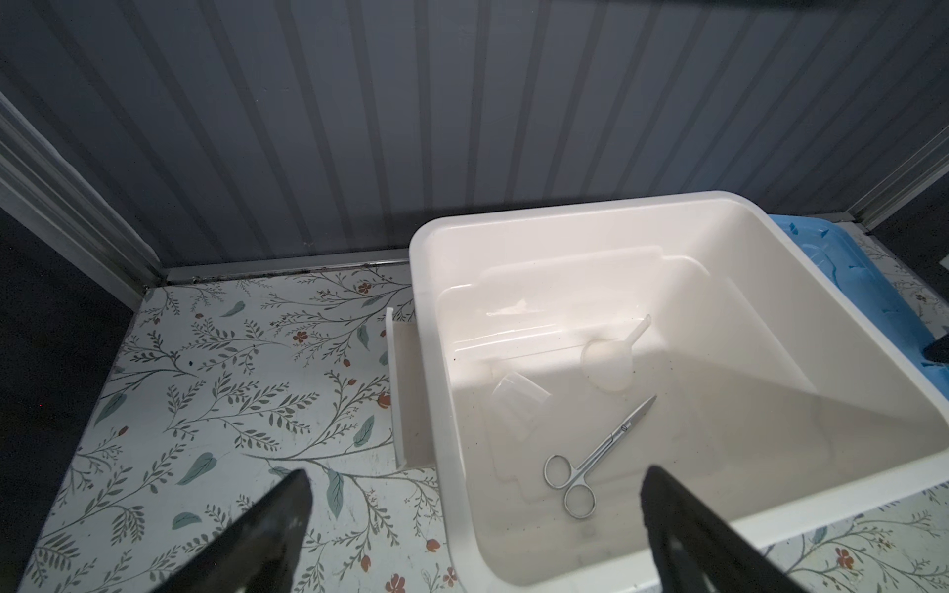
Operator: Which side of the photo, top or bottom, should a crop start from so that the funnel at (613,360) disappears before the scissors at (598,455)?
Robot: top
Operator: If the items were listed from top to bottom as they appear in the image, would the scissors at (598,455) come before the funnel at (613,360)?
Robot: no
